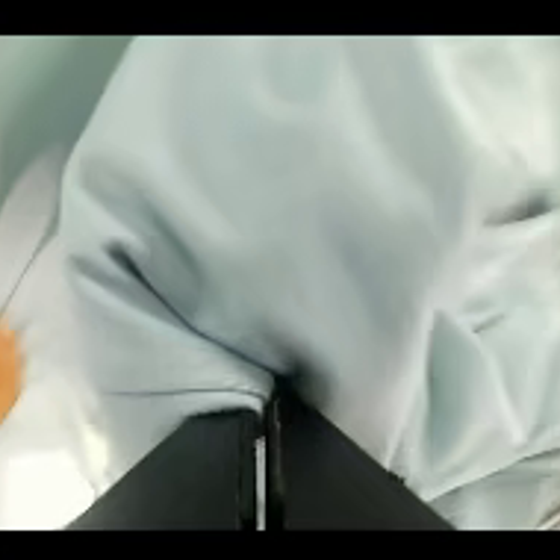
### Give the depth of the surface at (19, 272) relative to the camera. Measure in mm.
about 193 mm

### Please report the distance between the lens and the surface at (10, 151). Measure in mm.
about 176 mm

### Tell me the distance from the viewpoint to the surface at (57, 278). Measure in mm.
about 201 mm

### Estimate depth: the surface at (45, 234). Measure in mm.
about 193 mm

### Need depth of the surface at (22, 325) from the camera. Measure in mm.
about 199 mm

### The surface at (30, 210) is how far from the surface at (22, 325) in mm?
about 34 mm

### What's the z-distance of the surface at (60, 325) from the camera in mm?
about 207 mm

